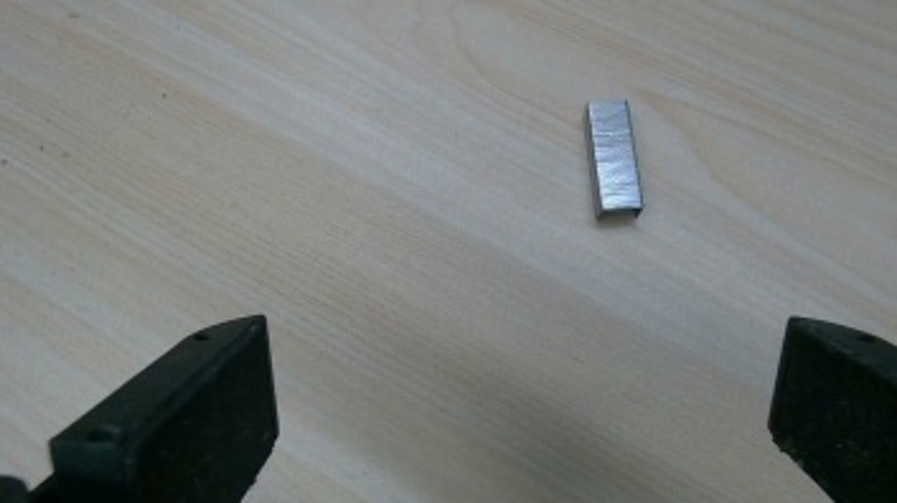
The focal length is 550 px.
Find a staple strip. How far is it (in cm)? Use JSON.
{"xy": [613, 158], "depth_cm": 16.3}
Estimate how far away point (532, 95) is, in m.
0.178
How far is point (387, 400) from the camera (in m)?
0.156
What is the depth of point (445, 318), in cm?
16.1
